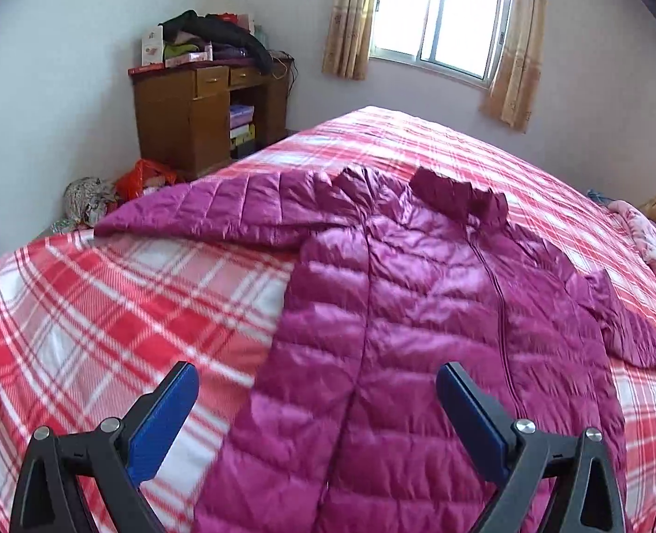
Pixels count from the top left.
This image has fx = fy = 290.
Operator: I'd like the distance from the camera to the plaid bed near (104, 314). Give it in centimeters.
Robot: around 20.0 centimeters
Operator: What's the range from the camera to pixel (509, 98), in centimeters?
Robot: around 140.9 centimeters
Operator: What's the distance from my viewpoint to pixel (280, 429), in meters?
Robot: around 0.165 meters
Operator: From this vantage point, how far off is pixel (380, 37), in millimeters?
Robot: around 1660 millimeters
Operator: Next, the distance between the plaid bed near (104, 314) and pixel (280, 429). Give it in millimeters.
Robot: around 189 millimeters
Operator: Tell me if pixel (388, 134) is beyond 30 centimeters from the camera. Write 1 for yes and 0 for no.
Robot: 1
